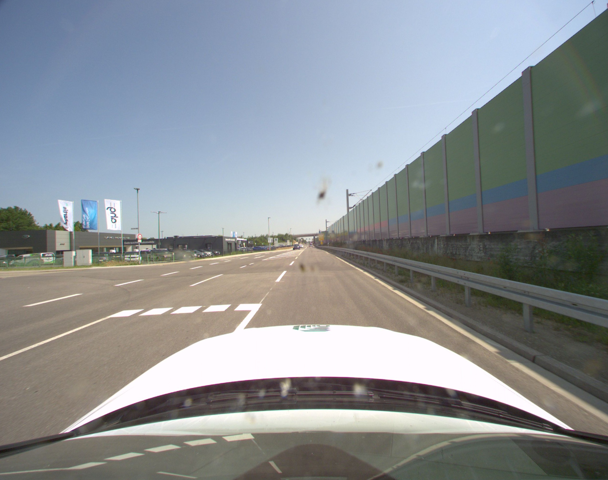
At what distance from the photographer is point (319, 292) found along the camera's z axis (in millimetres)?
6701

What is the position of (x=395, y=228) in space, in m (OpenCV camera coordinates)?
(6.52, -0.78, 17.08)

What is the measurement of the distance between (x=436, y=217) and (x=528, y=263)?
6571 mm

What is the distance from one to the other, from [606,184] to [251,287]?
917 cm

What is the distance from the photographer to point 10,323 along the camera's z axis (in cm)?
518

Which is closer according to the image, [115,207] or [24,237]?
[115,207]

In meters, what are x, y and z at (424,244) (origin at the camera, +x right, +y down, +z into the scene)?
(6.21, 0.28, 12.16)

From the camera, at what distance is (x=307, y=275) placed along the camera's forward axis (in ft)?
32.5

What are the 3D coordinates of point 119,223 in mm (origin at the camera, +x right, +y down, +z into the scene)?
(-23250, -1811, 28089)

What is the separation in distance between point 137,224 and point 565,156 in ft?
94.2

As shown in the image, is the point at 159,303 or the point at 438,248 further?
the point at 438,248

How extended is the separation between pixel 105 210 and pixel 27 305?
26.0 meters

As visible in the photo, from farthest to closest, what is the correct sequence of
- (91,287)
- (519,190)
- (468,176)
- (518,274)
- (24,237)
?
(24,237)
(91,287)
(468,176)
(519,190)
(518,274)

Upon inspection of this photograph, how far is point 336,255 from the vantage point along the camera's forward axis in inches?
962

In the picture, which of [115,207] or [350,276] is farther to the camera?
[115,207]

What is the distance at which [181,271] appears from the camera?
14949mm

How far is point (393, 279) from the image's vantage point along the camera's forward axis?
27.1 feet

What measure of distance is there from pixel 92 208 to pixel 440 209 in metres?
36.9

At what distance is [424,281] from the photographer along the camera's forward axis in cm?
739

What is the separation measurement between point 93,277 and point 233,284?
1136 cm

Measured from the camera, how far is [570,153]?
5557 millimetres

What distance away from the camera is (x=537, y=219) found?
6.44 meters

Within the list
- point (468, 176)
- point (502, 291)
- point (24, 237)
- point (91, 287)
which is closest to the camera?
point (502, 291)
